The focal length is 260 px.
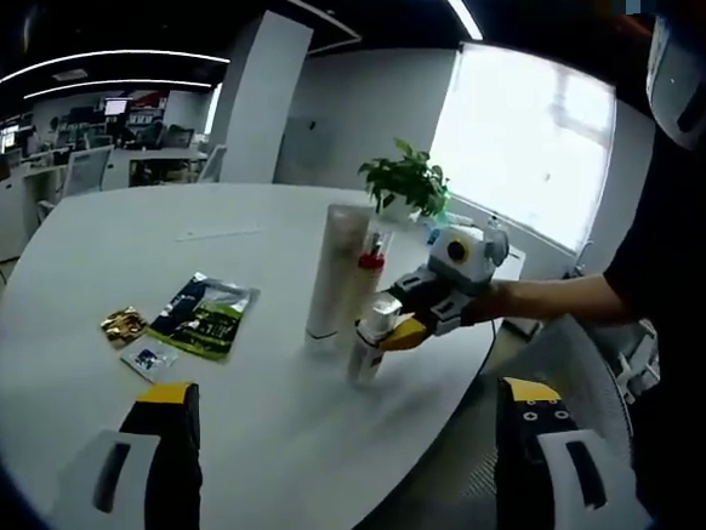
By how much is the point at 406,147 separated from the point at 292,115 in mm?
3303

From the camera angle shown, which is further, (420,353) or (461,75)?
(461,75)

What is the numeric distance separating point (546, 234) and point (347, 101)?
2805 mm

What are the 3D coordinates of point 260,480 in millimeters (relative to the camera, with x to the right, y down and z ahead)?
(-76, 179, 146)

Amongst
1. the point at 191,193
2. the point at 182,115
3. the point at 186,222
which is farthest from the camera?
the point at 182,115

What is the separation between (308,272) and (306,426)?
0.32 m

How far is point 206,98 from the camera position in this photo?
421.6 cm

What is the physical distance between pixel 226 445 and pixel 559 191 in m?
2.60

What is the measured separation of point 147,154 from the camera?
168.0 centimetres

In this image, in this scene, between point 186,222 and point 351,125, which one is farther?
point 351,125

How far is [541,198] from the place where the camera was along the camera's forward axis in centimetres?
180.3

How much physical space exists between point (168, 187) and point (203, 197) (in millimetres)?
228

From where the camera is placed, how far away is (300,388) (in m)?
0.25

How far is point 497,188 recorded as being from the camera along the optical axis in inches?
81.41

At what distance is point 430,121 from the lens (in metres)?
2.31

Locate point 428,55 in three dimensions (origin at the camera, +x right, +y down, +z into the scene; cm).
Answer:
(87.0, -238.7, 209.9)

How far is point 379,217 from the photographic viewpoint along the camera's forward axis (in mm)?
1085

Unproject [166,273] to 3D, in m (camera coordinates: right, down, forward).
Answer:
(-0.317, 0.013, 0.354)

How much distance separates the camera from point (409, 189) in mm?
1010

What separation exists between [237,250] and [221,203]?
0.37 m

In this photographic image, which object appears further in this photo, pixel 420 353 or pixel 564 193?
pixel 564 193

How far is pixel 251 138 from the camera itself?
8.414ft

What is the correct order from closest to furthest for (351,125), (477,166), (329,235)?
(329,235) < (477,166) < (351,125)
